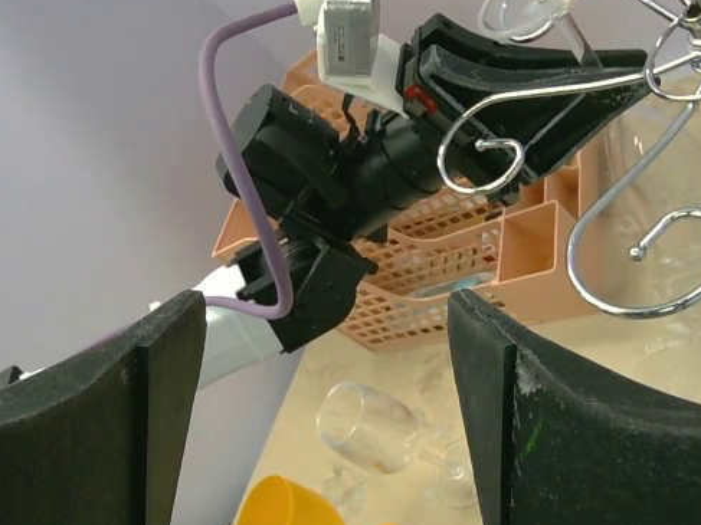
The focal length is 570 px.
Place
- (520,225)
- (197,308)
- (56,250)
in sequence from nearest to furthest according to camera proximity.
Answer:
(197,308)
(520,225)
(56,250)

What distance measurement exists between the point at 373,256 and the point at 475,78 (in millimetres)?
457

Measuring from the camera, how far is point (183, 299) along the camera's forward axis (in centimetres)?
13.3

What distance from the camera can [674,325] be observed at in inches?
20.27

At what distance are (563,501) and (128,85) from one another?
849mm

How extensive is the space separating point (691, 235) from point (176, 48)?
2.386 ft

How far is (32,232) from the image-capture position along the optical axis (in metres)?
0.715

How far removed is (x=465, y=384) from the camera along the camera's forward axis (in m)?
0.134

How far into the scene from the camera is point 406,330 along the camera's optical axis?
710mm

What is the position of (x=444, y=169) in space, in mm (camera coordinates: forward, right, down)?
(316, 52, -52)

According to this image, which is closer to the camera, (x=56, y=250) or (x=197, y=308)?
(x=197, y=308)

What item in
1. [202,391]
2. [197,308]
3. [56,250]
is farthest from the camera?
[202,391]

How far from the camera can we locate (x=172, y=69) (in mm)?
837

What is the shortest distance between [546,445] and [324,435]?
44.2 cm

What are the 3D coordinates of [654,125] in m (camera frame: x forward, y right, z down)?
(0.639, 0.342, -0.154)

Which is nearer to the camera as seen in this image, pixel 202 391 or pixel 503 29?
pixel 503 29

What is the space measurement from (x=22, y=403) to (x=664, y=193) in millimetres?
637

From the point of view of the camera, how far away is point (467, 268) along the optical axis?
0.715 meters

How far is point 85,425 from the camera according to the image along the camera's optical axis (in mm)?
77

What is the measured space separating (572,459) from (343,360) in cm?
76.8

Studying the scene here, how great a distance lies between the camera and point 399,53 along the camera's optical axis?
0.322 meters

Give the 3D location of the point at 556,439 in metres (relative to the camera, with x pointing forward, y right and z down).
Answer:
(0.082, 0.029, 0.025)

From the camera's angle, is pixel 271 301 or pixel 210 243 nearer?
pixel 271 301
